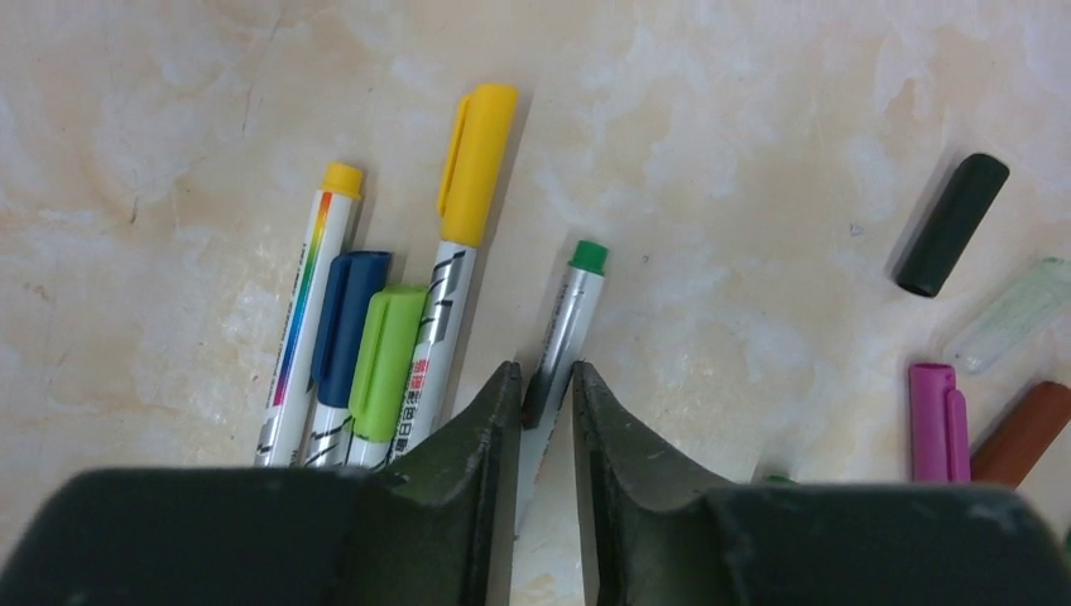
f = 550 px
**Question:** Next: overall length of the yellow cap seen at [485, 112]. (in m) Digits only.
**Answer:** 0.041

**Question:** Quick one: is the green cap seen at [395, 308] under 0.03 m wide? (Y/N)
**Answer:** Y.

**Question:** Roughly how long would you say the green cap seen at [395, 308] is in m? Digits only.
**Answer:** 0.040

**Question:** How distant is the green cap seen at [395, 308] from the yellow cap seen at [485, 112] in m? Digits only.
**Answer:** 0.055

